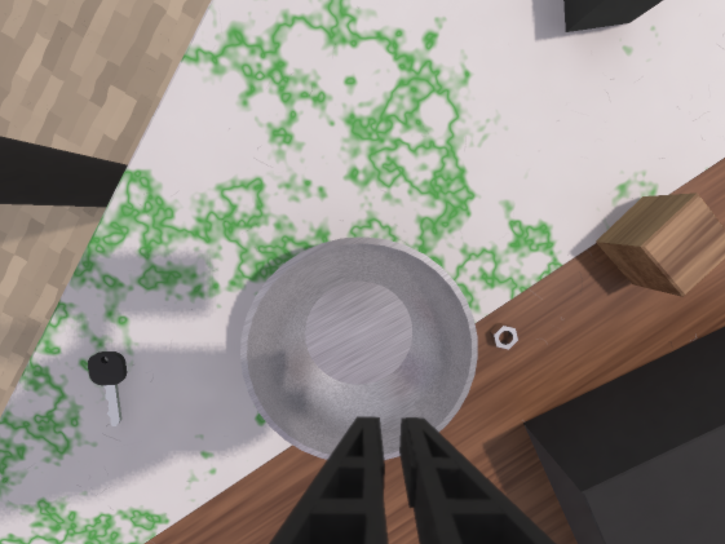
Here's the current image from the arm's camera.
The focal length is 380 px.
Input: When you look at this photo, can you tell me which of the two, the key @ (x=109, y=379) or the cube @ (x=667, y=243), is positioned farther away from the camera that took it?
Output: the key
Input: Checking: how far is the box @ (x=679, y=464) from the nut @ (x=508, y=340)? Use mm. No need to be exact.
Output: approx. 92 mm
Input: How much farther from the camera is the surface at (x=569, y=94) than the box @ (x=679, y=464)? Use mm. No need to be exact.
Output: approx. 33 mm
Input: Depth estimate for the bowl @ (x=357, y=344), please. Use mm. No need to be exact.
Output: approx. 214 mm
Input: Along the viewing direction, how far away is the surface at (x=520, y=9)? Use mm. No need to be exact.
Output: approx. 195 mm
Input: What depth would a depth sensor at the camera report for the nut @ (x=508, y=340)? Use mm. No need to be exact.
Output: approx. 218 mm
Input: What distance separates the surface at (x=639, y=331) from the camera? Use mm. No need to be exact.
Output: approx. 223 mm
